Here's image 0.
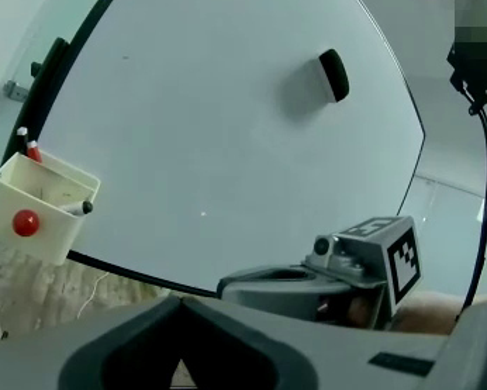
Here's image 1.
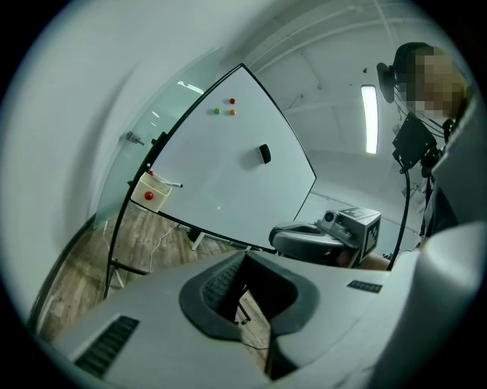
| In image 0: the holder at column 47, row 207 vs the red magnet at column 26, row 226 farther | the holder |
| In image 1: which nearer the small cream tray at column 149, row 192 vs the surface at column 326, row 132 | the small cream tray at column 149, row 192 |
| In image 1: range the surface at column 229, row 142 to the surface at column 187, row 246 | 177.1 cm |
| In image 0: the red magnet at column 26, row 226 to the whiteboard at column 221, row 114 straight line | 32.8 cm |
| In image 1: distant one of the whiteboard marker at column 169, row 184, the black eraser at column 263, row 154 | the black eraser |
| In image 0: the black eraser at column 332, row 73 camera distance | 42.5 cm |
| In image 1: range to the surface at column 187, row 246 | 164.6 cm |
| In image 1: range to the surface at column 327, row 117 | 196.8 cm |
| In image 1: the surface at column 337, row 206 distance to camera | 246.6 cm |
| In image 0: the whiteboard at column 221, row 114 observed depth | 35.1 cm |
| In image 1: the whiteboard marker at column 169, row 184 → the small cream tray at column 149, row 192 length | 10.8 cm |
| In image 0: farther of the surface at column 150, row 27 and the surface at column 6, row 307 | the surface at column 6, row 307 |
